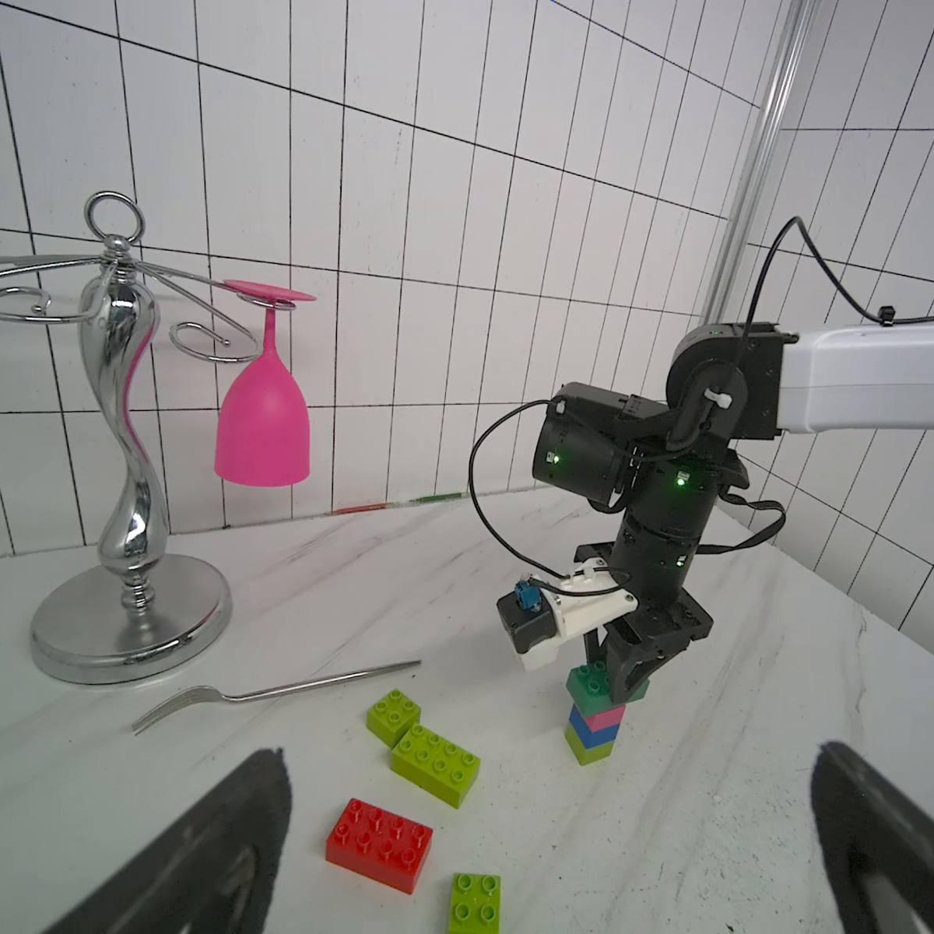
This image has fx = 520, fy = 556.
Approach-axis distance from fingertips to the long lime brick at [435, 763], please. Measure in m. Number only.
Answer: 0.20
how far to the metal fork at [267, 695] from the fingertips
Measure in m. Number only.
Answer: 0.43
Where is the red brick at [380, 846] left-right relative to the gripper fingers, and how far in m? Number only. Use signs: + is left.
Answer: 0.10
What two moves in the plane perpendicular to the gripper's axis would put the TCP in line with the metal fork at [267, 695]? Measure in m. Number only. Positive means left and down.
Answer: (0.23, 0.27)
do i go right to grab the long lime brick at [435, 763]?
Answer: no
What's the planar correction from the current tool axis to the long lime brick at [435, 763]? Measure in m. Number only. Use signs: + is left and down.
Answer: (0.08, 0.28)
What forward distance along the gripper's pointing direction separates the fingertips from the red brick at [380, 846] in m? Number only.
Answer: 0.14
